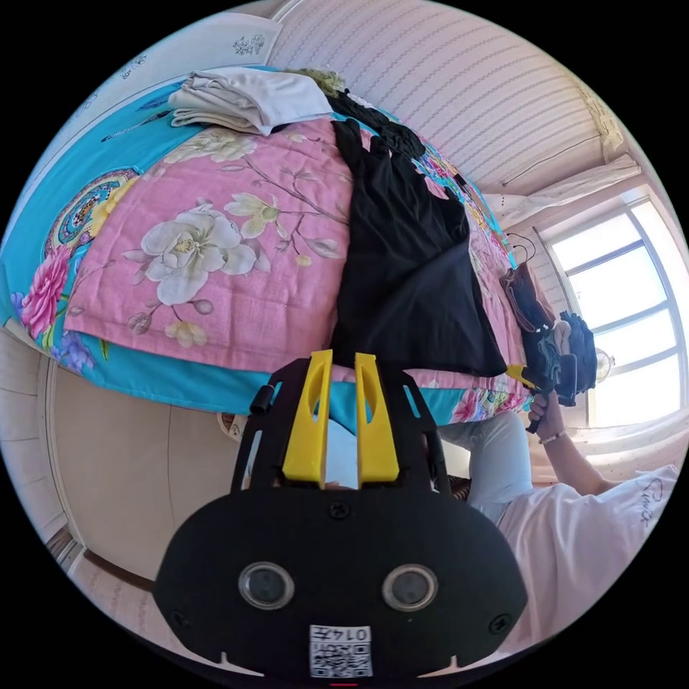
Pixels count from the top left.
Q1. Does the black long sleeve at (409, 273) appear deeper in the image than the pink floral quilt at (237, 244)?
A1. Yes

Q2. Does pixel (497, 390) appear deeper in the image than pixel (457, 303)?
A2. Yes

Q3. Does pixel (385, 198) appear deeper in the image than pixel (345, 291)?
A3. Yes

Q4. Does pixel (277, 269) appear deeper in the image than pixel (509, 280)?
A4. No

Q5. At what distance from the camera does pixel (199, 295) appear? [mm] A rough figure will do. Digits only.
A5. 178

